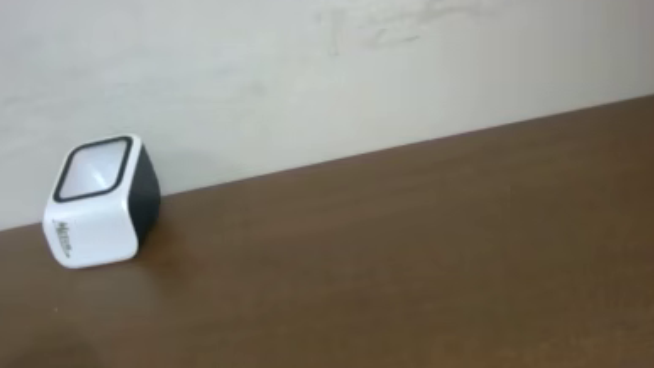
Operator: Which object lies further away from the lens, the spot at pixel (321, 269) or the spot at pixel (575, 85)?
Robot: the spot at pixel (575, 85)
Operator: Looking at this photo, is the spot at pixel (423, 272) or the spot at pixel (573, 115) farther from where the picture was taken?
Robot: the spot at pixel (573, 115)
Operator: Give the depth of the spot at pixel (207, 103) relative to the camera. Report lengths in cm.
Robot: 60.2 cm
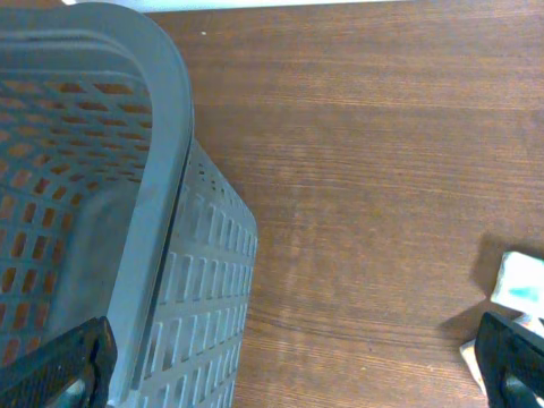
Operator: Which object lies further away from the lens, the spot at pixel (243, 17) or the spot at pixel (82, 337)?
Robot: the spot at pixel (243, 17)
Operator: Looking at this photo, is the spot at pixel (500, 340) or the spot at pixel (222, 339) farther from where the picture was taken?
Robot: the spot at pixel (222, 339)
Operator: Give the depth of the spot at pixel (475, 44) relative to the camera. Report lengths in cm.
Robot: 41.9 cm
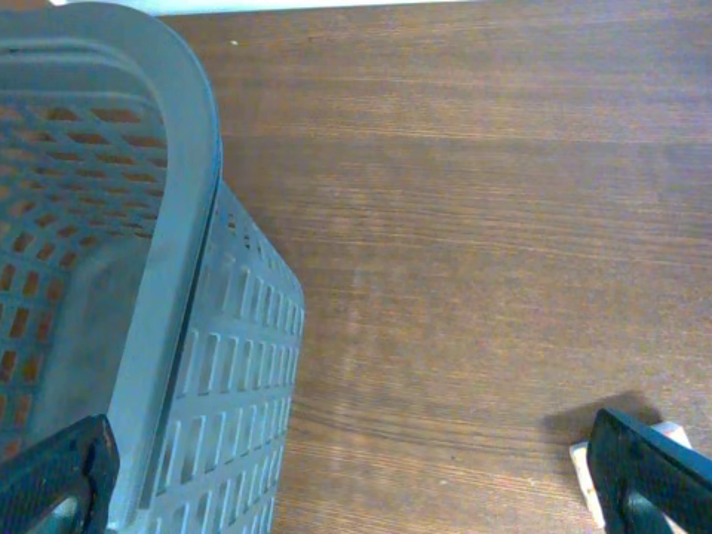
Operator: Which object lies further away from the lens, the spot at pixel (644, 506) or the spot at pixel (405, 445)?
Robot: the spot at pixel (405, 445)
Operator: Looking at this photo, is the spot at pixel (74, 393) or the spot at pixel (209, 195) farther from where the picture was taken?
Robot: the spot at pixel (74, 393)
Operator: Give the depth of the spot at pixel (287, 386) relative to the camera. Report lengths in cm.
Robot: 38.5 cm
